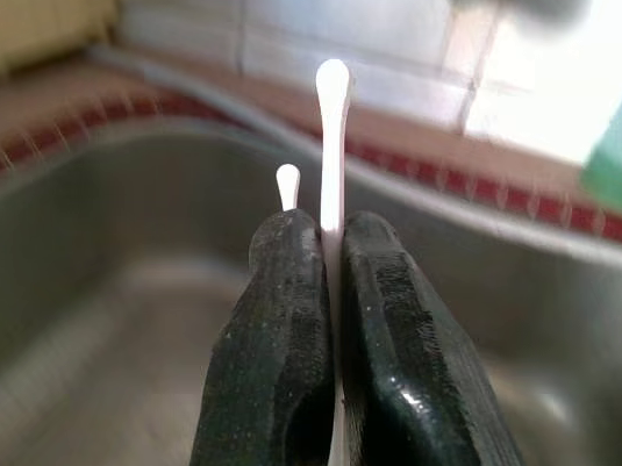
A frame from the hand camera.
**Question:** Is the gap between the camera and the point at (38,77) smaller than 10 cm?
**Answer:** nope

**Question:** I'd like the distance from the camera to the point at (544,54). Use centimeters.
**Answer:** approx. 31.8 cm

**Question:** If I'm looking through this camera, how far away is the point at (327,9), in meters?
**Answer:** approx. 0.347 m

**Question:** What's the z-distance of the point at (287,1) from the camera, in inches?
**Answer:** approx. 13.9 in

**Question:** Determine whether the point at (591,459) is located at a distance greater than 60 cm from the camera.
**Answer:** nope

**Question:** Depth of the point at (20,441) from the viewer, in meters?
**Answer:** approx. 0.289 m

